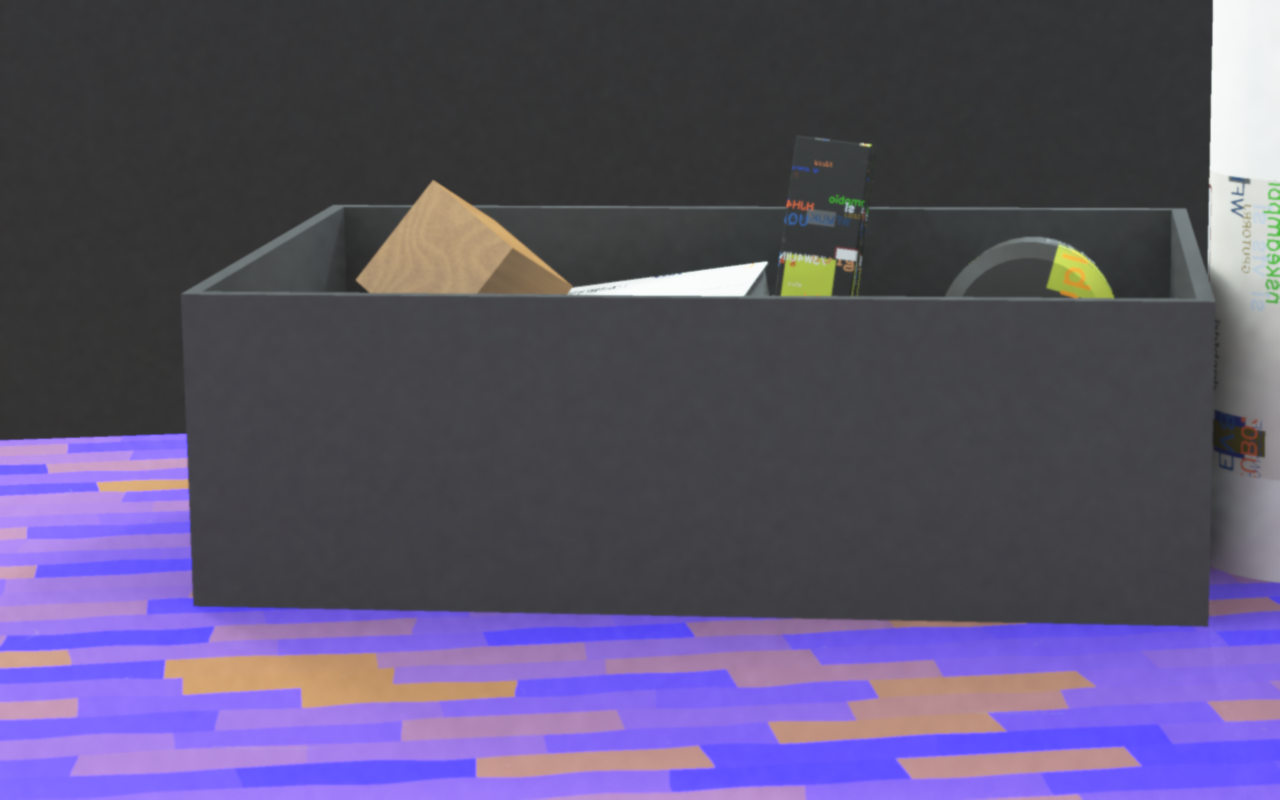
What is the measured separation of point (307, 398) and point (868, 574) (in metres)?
0.219

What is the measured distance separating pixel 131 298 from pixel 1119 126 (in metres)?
0.596

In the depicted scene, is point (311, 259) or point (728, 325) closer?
point (728, 325)

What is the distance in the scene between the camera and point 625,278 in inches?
56.46

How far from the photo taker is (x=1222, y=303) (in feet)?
4.066

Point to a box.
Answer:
(825, 218)

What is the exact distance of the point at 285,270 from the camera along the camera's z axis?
1335 millimetres

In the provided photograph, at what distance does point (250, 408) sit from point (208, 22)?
695mm

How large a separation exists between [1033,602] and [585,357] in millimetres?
187

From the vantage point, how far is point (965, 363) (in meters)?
1.166

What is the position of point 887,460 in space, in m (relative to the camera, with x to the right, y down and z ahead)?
(0.091, 0.022, 1.176)

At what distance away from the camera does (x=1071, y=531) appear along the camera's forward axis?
3.847 feet

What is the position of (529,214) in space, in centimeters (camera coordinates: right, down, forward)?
(-4.9, -8.3, 143.4)

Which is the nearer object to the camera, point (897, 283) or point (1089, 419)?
point (1089, 419)

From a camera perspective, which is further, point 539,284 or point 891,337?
point 539,284

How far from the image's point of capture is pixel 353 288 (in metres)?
1.451

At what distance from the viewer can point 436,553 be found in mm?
1204

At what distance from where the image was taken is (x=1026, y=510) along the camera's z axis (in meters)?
1.173
